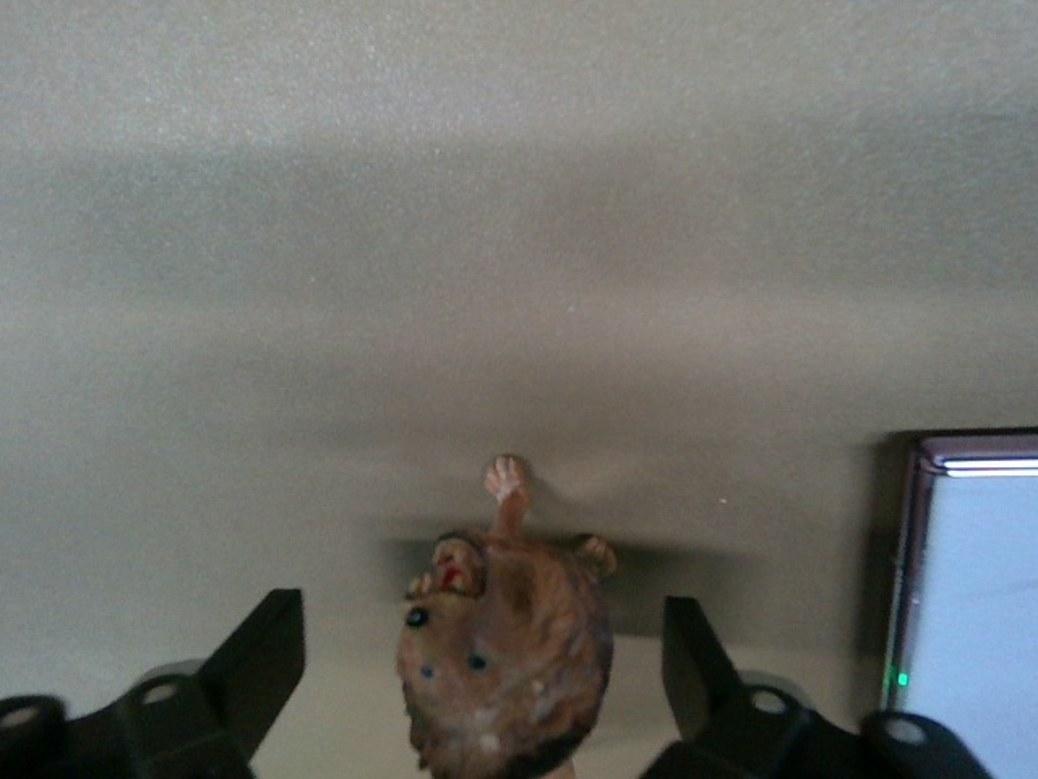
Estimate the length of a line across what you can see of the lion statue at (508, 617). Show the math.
True size ~ 3.8 cm
Edge pixels: (404, 613), (608, 622)
Size in pixels = sqrt((608 - 404)**2 + (622 - 613)**2) = 204 px
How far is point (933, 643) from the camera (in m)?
0.122
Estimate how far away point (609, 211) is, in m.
0.121
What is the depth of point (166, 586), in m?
0.184
